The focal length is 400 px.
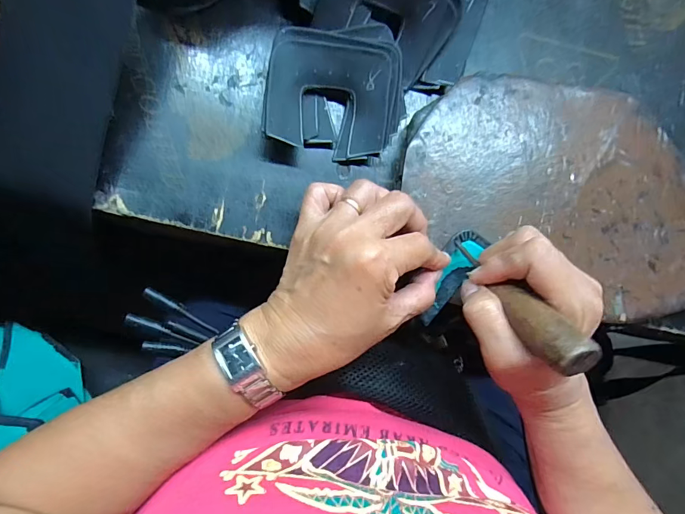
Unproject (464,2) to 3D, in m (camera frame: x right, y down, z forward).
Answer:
(0.085, -0.178, 0.299)

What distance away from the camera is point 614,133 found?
1.072 ft

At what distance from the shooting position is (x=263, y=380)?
0.227 m

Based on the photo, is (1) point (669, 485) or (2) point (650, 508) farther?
(1) point (669, 485)

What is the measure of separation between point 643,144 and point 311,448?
33.8cm

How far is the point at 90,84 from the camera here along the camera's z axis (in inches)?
9.42

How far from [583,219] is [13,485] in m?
0.414

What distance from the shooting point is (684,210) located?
33.5 centimetres

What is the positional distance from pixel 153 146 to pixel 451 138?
210mm

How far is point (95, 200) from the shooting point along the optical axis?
26.0cm

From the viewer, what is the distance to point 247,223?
28.2 centimetres

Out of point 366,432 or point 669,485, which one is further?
point 669,485

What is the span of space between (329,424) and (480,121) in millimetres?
241

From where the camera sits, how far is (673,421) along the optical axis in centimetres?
117.1

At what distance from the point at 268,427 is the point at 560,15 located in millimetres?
393

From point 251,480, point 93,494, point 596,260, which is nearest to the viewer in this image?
point 251,480

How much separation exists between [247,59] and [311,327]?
19.7 centimetres

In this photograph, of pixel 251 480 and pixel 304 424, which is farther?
pixel 304 424

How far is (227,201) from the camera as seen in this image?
11.04 inches

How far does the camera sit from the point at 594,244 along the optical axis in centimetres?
31.5

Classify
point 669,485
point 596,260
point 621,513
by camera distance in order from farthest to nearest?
point 669,485, point 596,260, point 621,513

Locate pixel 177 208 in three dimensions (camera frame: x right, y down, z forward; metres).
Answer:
(-0.114, -0.032, 0.272)

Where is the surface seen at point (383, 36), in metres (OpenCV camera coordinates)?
(0.028, -0.156, 0.298)
